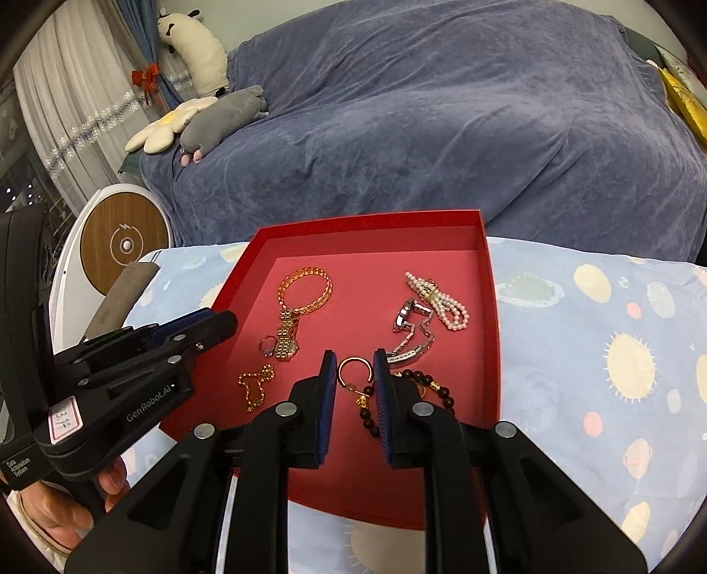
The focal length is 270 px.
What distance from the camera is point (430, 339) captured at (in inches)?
7.81

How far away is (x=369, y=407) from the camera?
0.185 metres

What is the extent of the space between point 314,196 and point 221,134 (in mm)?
562

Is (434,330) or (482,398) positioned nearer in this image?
(482,398)

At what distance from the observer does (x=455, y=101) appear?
56.2 centimetres

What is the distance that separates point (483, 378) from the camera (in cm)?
17.3

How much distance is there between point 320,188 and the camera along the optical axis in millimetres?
734

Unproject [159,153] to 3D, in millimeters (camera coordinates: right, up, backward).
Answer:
(-849, 583, -860)

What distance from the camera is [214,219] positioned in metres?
0.937

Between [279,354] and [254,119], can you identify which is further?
[254,119]

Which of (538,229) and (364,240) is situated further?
(538,229)

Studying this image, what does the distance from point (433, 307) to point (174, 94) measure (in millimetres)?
1832

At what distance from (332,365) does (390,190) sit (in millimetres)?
631

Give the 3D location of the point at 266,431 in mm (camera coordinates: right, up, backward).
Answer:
(-25, -42, -68)

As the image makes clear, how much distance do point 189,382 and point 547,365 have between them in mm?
228

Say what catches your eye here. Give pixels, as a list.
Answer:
- dark bead bracelet [438,391]
- tray [491,318]

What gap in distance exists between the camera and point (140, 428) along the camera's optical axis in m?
0.067

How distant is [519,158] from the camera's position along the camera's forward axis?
0.493m
